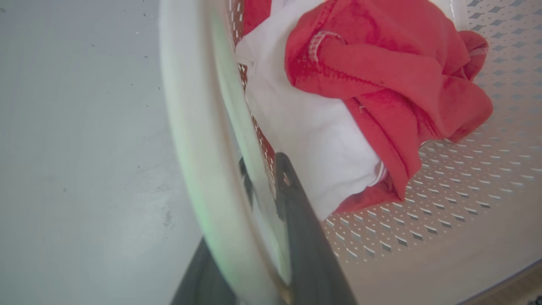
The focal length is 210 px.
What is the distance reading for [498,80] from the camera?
0.186 m

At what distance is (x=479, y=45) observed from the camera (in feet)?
0.601

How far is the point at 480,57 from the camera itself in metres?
0.185

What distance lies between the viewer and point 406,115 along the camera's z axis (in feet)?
0.493

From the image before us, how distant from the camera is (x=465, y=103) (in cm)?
16.5

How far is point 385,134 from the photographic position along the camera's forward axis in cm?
15.1

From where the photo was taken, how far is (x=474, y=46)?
18.5 cm
